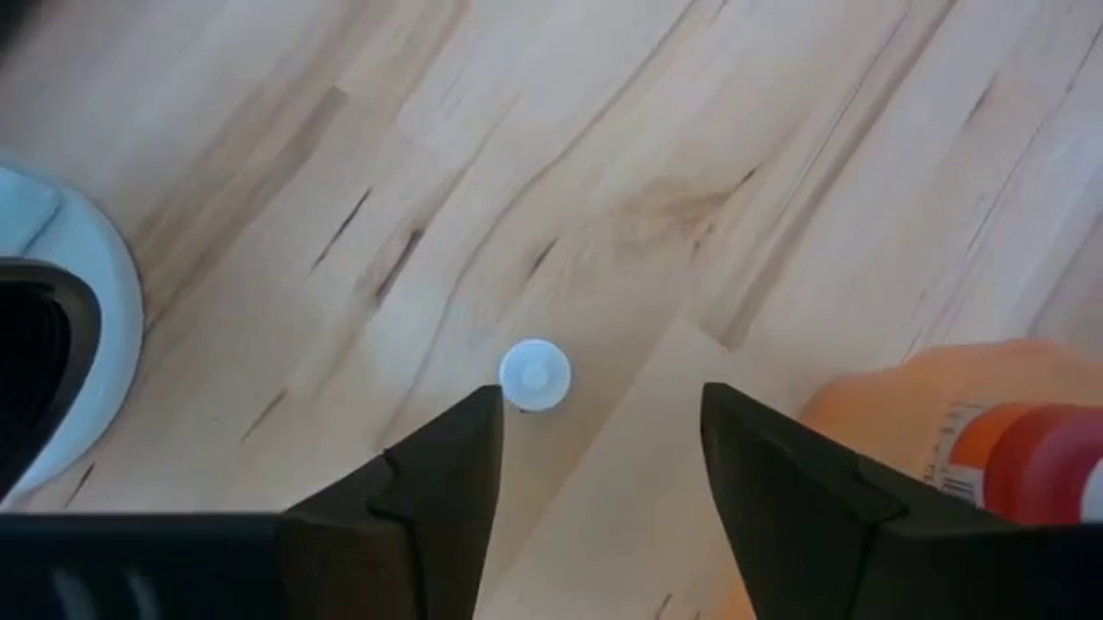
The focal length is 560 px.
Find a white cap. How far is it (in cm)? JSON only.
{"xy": [535, 371], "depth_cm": 16.9}
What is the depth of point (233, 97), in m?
0.176
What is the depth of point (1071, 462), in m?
0.090
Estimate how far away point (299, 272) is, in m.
0.171
